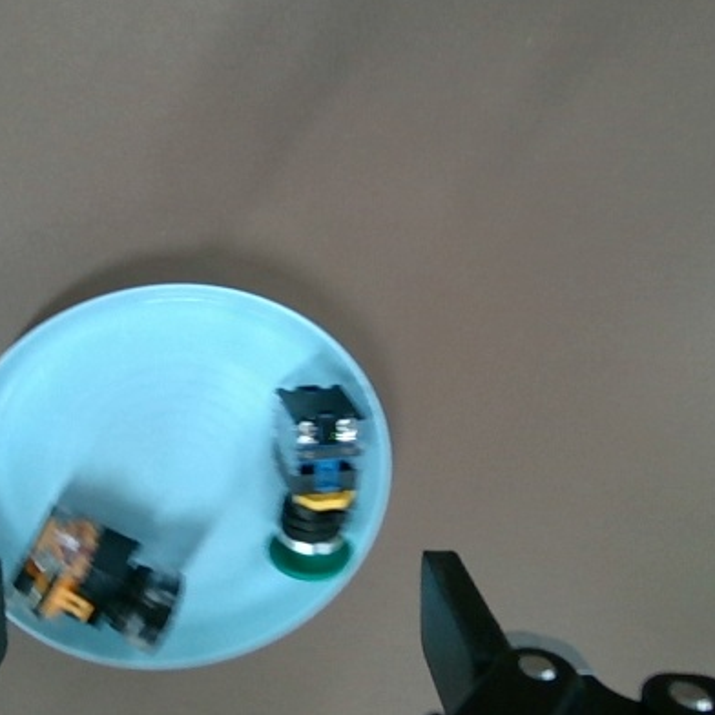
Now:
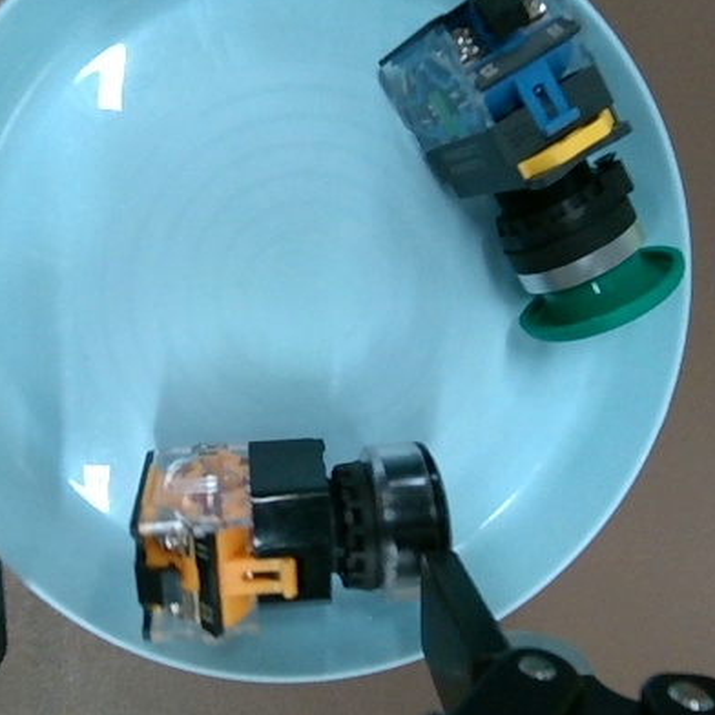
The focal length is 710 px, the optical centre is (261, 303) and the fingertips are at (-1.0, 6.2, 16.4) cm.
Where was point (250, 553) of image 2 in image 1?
[78, 594]
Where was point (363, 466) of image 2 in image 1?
[149, 572]
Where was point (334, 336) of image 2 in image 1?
[174, 494]
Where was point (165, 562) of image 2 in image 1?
[32, 574]
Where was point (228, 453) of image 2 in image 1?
[92, 528]
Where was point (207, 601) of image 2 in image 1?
[42, 601]
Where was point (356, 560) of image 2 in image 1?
[122, 619]
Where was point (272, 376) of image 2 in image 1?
[133, 495]
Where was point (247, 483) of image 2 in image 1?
[92, 554]
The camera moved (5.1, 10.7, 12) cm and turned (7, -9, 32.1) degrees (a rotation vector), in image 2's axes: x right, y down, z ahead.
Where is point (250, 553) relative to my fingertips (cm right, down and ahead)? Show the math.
In image 1: (78, 594)
Lens distortion: small
Without the rotation = (78, 594) rotated by (-7, 9, -32.1) degrees = (395, 720)
Disparity in y = 720 − 553 = 167 px
Pixels from centre = 720 − 303 = 417 px
Depth = (focal length × move down − pixels from centre × move ahead) / disparity = (710 × 10.7 − 417 × 12) / 167 = (7597 − 5004) / 167 = 2593 / 167 = 15.5 cm
Right of the camera = (x − centre x) × depth / focal length = (250 − 261) × 15.5 / 710 = -0.2 cm
Down from the camera = (y − centre y) × depth / focal length = (553 − 303) × 15.5 / 710 = 5.5 cm
Offset = (right, down, depth) − fingertips = (-0.2, 5.5, 15.5) − (-1.0, 6.2, 16.4) = (0.8, -0.7, -0.9) cm
Between the fingers? yes
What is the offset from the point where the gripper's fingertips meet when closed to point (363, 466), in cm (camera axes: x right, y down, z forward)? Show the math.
In image 1: (149, 572)
Lens distortion: small
Without the rotation = (149, 572) rotated by (-7, 9, -32.1) degrees = (447, 663)
Disparity in y = 663 − 466 = 197 px
Pixels from centre = 663 − 303 = 360 px
Depth = (focal length × move down − pixels from centre × move ahead) / disparity = (710 × 10.7 − 360 × 12) / 197 = (7597 − 4320) / 197 = 3277 / 197 = 16.6 cm
Right of the camera = (x − centre x) × depth / focal length = (363 − 261) × 16.6 / 710 = 2.4 cm
Down from the camera = (y − centre y) × depth / focal length = (466 − 303) × 16.6 / 710 = 3.8 cm
Offset = (right, down, depth) − fingertips = (2.4, 3.8, 16.6) − (-1.0, 6.2, 16.4) = (3.4, -2.4, 0.2) cm
Between the fingers? no
